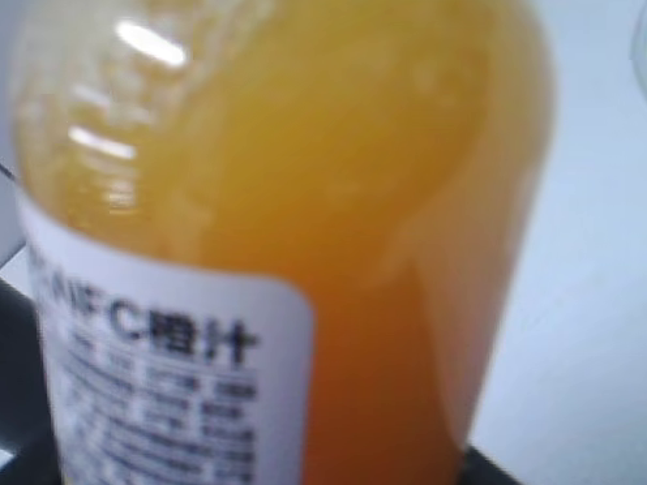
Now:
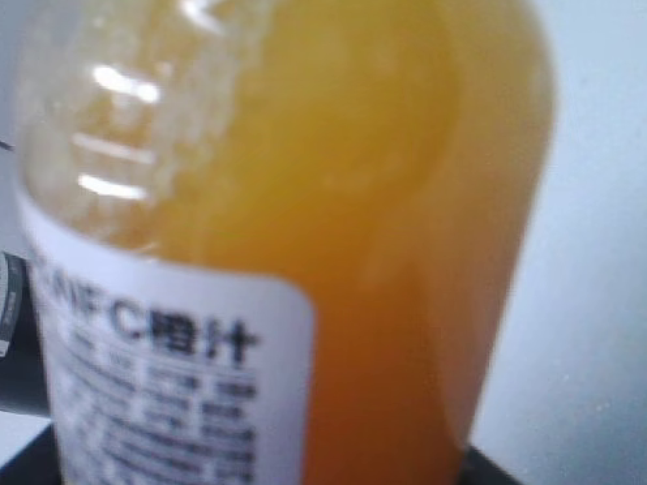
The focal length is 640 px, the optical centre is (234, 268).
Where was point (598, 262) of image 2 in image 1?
[490, 410]
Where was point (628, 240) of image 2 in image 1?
[518, 398]
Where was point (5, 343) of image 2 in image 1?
out of view
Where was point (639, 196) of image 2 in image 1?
[535, 364]
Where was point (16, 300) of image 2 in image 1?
out of view
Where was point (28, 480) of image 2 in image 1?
on the gripper
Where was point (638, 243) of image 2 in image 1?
[526, 402]
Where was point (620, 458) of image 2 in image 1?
out of view
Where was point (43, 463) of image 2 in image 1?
on the gripper
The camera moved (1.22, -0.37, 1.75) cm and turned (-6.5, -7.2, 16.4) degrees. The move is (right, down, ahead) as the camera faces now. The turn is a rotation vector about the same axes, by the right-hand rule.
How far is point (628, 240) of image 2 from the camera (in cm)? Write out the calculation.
Same point in image 1: (518, 398)
Lens distortion: small
Corrected for the turn = (518, 398) rotated by (6.5, 7.2, -16.4) degrees = (633, 229)
Disparity in y = 229 - 240 = -11 px
Pixels from centre = 229 - 268 = -39 px
Depth = (focal length × move down - pixels from centre × move ahead) / disparity = (640 × (-0.37) - (-39) × 1.75) / (-11) = (-236.8 - (-68.25)) / (-11) = -168.55 / (-11) = 15.3 cm
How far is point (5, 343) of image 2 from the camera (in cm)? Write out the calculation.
Same point in image 1: out of view, so can't triangulate
Estimated depth ≈ 22.4 cm
